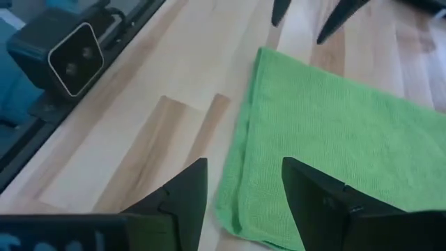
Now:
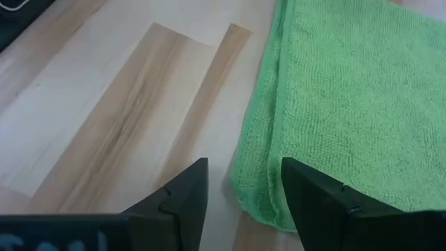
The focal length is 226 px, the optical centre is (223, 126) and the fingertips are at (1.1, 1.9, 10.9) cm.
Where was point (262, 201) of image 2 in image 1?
[235, 221]
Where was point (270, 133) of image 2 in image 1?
[241, 174]
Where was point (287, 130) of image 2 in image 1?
[253, 171]
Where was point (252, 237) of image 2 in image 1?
[227, 246]
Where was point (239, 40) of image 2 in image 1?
[222, 106]
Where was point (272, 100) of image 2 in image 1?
[243, 150]
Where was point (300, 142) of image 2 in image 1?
[261, 180]
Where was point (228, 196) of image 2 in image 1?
[212, 218]
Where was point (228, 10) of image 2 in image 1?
[214, 83]
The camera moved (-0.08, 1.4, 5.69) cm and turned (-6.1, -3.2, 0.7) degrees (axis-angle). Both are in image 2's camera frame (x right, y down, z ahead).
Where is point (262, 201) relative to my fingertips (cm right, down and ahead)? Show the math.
Match in image 1: (235, 221)
Lens distortion: small, but there's too little parallax to triangulate reliably
Depth by eye ≈ 10.5 cm
Right of the camera = (x - centre x) × depth / focal length = (262 - 223) × 10.5 / 226 = 1.8 cm
Down from the camera = (y - centre y) × depth / focal length = (201 - 126) × 10.5 / 226 = 3.5 cm
From the fingertips = (right, down, depth) - fingertips = (1.8, 3.5, 10.5) - (1.1, 1.9, 10.9) = (0.7, 1.6, -0.4) cm
Between the fingers? maybe
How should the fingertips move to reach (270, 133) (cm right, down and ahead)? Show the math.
Match in image 1: (241, 174)
Lens distortion: small
Without the rotation = (241, 174) rotated by (6.1, 3.2, -0.7) degrees = (254, 149)
Shift in x = 254 - 270 = -16 px
Pixels from centre = 254 - 223 = 31 px
Depth = (focal length × move right - pixels from centre × move ahead) / shift = (226 × (-0.08) - 31 × 5.69) / (-16) = (-18.08 - 176.39) / (-16) = -194.47 / (-16) = 12.2 cm
Right of the camera = (x - centre x) × depth / focal length = (270 - 223) × 12.2 / 226 = 2.5 cm
Down from the camera = (y - centre y) × depth / focal length = (133 - 126) × 12.2 / 226 = 0.4 cm
From the fingertips = (right, down, depth) - fingertips = (2.5, 0.4, 12.2) - (1.1, 1.9, 10.9) = (1.4, -1.5, 1.3) cm
Between the fingers? no
